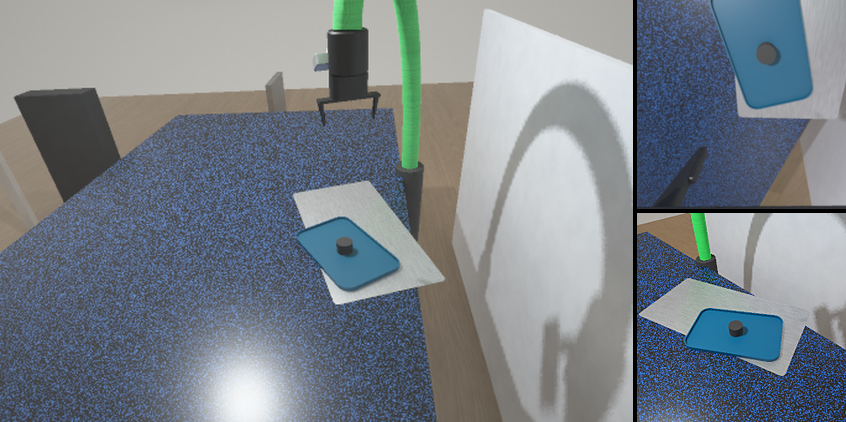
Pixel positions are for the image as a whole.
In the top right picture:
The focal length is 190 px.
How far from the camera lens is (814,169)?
1.030m

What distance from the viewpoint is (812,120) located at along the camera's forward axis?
1.284m

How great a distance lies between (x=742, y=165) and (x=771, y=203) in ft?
5.070

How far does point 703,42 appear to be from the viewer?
1.341 feet

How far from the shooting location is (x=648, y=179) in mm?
640

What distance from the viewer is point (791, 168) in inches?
62.31

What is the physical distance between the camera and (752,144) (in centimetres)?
51.5

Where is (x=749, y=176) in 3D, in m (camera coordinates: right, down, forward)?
(0.029, 0.224, 0.578)

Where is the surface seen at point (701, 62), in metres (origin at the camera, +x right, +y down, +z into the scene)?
(-0.078, -0.088, 0.429)

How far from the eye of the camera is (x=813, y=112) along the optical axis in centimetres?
44.1

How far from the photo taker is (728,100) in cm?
46.2
